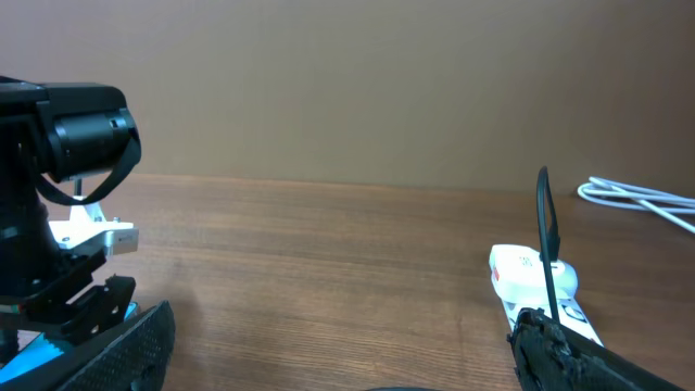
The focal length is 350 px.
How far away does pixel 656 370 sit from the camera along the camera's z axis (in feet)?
0.964

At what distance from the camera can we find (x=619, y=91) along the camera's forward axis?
1.748 ft

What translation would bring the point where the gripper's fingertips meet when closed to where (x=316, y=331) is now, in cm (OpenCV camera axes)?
(-2.6, 9.4, 23.7)

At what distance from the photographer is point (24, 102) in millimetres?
230

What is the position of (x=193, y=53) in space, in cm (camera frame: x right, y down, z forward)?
(-25.2, -23.6, 58.7)

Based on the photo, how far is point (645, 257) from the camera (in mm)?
441

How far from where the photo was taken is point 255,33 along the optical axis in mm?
561

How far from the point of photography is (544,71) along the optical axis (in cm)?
53.4

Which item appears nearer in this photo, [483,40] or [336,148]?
[483,40]

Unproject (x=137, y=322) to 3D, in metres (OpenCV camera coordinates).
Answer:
(-0.047, 0.029, 0.080)

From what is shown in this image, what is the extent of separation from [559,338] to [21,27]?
0.864 m

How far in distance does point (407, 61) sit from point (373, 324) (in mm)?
402

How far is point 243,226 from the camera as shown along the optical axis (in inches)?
20.05

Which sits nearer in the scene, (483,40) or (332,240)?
(332,240)

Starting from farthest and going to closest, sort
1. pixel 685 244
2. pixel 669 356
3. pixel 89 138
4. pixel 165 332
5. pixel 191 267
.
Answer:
pixel 685 244 → pixel 191 267 → pixel 669 356 → pixel 89 138 → pixel 165 332

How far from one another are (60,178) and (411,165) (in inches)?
19.53

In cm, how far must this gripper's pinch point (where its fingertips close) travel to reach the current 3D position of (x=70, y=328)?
24.0

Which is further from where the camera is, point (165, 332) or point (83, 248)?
point (83, 248)

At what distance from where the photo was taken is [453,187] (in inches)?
24.86

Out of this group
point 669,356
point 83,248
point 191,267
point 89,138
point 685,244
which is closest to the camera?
point 89,138

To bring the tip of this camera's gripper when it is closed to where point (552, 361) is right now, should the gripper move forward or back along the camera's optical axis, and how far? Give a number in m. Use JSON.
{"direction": "back", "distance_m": 0.017}

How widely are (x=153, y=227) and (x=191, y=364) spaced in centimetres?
27.1

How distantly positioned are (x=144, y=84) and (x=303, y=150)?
11.95 inches

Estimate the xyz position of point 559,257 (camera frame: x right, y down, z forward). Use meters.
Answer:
(0.273, 0.080, 0.442)

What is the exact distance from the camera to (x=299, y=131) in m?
0.623

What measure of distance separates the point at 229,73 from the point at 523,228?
52.5cm

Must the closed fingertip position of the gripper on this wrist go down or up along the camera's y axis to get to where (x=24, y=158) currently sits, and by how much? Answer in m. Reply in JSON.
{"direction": "up", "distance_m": 0.059}
